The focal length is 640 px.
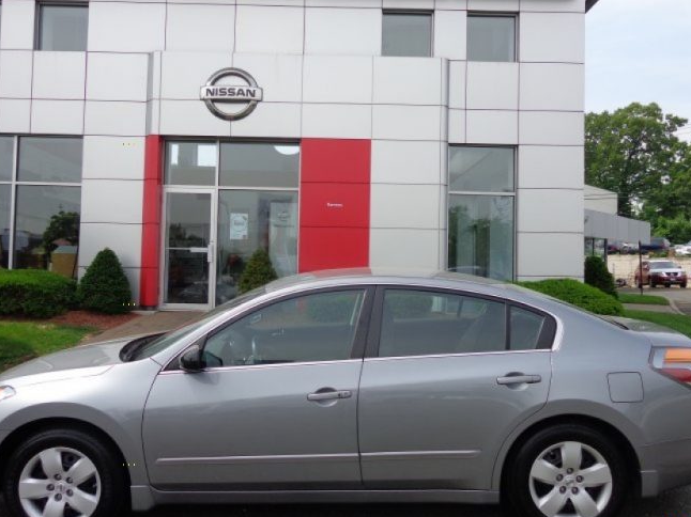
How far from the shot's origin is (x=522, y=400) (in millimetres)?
3558

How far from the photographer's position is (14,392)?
3.58 meters

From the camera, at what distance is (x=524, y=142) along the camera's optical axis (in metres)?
12.6

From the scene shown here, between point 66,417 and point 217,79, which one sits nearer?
point 66,417

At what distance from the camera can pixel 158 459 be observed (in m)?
3.51

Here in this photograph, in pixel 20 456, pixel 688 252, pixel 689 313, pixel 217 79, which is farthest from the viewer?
pixel 688 252

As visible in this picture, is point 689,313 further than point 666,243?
No

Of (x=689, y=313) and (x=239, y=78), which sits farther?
(x=689, y=313)

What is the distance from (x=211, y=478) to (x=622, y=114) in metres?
72.1

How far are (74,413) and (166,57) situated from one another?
10126 millimetres

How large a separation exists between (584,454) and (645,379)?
0.55 m

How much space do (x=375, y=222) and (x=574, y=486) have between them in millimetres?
8979

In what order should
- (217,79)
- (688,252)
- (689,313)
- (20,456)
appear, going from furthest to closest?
(688,252), (689,313), (217,79), (20,456)

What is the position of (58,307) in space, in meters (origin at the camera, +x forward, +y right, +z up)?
(10.98, -4.99, -0.84)

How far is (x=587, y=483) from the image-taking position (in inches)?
140

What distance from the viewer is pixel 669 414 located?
11.9 ft

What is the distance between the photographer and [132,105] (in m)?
12.4

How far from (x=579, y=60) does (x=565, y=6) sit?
1111 millimetres

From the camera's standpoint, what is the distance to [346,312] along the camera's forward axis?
3843mm

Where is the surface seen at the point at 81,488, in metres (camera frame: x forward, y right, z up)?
(3.53, -1.46, -1.28)

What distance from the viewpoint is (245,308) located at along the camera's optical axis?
379 centimetres

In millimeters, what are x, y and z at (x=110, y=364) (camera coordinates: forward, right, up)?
(3740, -1386, -628)

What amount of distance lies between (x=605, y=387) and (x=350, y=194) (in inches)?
356
